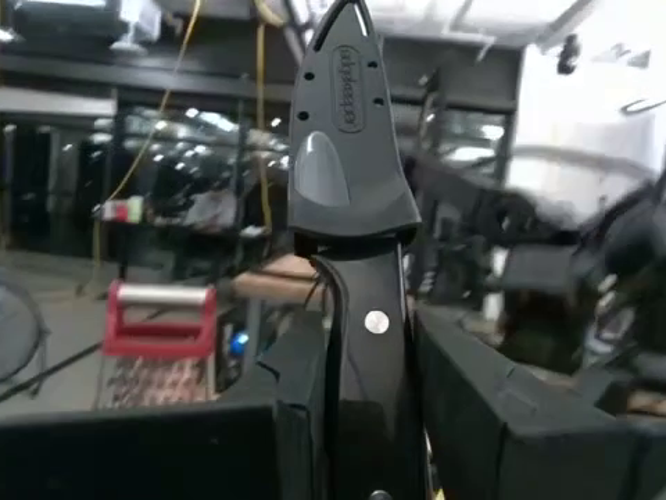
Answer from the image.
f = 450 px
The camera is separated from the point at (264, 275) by 7 feet.
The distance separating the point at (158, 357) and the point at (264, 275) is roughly 5 feet.
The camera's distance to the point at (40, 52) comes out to 15 feet.
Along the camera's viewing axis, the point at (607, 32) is 12 feet out.
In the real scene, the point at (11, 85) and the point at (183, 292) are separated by 18 feet, point to point.
